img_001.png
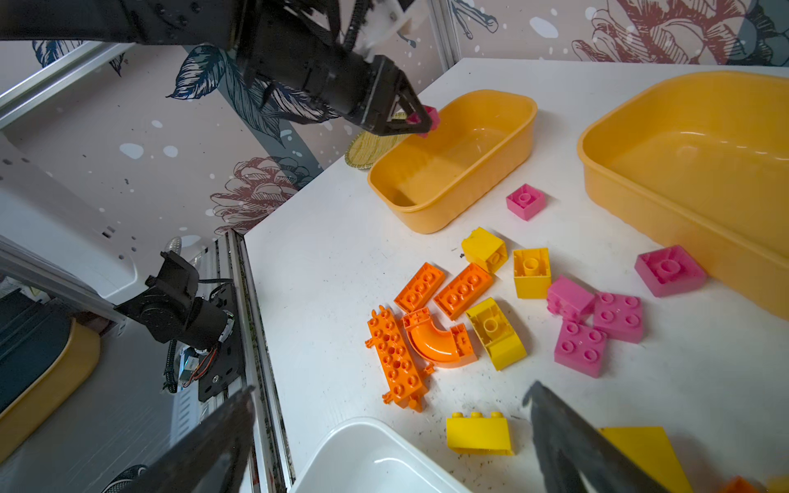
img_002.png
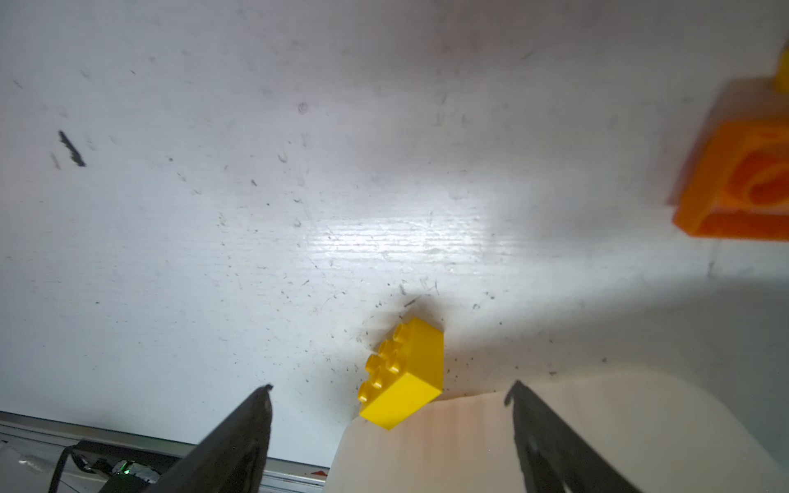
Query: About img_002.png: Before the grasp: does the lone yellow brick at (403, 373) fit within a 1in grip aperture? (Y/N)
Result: N
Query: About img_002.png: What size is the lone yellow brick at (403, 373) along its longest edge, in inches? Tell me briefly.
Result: Roughly 2.3in at its longest.
